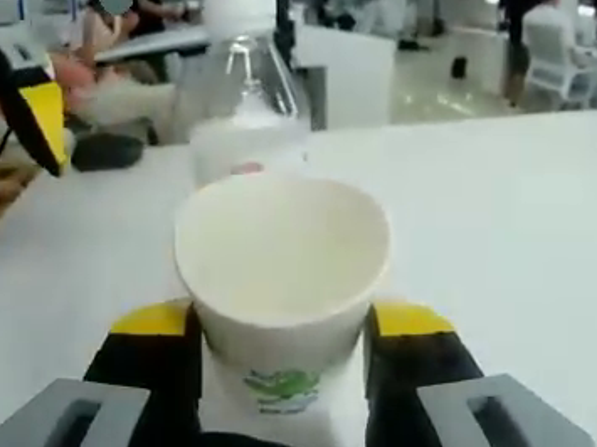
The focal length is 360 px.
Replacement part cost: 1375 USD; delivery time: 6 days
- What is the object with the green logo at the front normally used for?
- It is normally used for holding drinks.
- Where along the depth axis is the surface at (449, 126), counting from the camera?
- I'd say 50.0 cm.
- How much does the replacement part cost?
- 1375 USD
- What's the camera depth reading for the white table at (575, 257)?
- Close to 22.7 cm.
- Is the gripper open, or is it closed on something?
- Closed on a cup
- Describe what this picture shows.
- A gripper with black and yellow fingers holds a white paper cup over a white table, with people and furniture blurred in the background.
- Say whether the surface at (14, 69) is located less than 30 cm from the camera that shot this.
- Yes.
- Find the distance between the white paper cup at (281, 266) and the camera.
- Around 9.0 cm.
